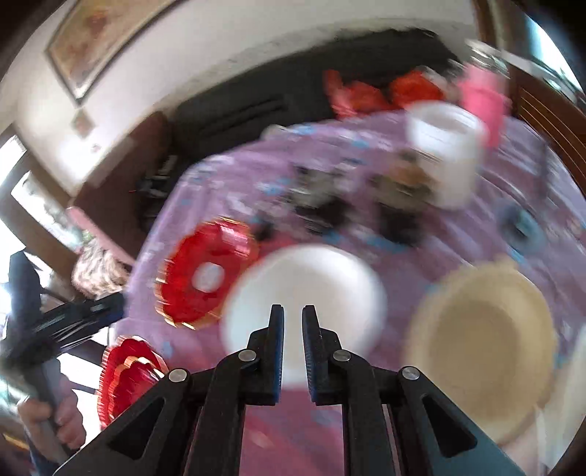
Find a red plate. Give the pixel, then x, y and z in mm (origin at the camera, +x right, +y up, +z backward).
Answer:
(204, 271), at (-121, -26, -306)

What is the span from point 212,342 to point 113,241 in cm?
116.7

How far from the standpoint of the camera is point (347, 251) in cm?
24.2

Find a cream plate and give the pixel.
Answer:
(482, 336)

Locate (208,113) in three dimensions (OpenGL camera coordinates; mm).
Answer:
(-496, 854, -1120)

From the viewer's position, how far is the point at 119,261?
1.202 m

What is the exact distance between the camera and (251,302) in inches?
8.28

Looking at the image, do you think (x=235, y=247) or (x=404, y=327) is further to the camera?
(x=235, y=247)

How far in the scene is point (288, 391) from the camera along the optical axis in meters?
0.181

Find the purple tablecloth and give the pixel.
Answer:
(421, 257)

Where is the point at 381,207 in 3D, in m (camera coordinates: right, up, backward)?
(0.089, 0.044, -0.202)

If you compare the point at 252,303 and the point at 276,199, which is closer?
the point at 252,303

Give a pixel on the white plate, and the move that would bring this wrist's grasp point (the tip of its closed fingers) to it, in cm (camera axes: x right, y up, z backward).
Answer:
(312, 285), offset (2.1, 0.5, -8.4)

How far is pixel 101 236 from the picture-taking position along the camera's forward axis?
0.934 m

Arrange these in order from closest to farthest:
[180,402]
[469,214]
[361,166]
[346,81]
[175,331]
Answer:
[180,402] < [469,214] < [175,331] < [361,166] < [346,81]

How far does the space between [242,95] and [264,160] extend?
96.8 centimetres

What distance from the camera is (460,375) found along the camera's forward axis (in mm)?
130

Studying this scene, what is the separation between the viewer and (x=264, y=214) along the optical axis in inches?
12.71

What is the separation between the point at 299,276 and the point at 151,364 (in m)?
0.211

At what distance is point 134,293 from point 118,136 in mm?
2007

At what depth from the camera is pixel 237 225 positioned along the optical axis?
0.956 feet
